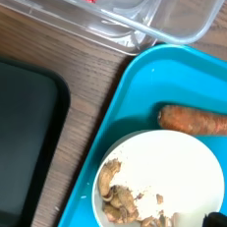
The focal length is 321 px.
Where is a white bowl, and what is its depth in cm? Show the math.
Position in the image: (187, 170)
Edge pixels: (92, 192), (224, 192)
Size in pixels = 224 - 92 = 132 px
Actual size: about 11.8 cm
Distance = focal length * actual size / size in pixels = 321 * 11.8 / 132 = 28.7 cm
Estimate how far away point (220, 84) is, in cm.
31.6
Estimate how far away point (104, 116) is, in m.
0.319
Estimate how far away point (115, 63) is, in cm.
30.9
